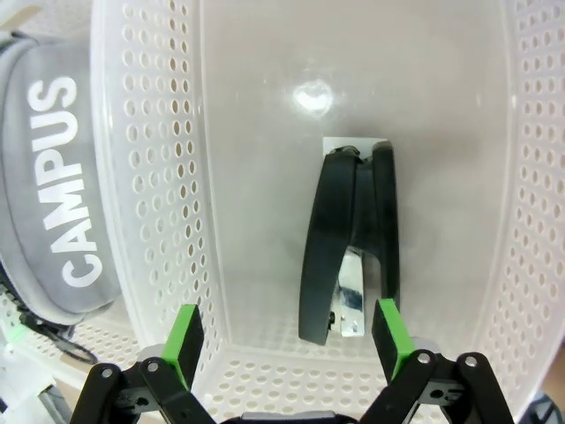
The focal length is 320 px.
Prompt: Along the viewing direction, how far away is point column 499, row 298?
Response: 15.9 cm

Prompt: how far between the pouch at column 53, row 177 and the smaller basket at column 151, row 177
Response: 9.2 cm

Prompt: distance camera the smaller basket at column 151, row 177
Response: 14.8 cm

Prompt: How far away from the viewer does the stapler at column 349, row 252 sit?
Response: 16.7 cm

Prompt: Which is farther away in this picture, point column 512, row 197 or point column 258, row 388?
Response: point column 258, row 388

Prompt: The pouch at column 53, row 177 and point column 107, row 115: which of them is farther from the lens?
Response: the pouch at column 53, row 177

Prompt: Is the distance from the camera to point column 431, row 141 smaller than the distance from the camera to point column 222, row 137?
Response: yep

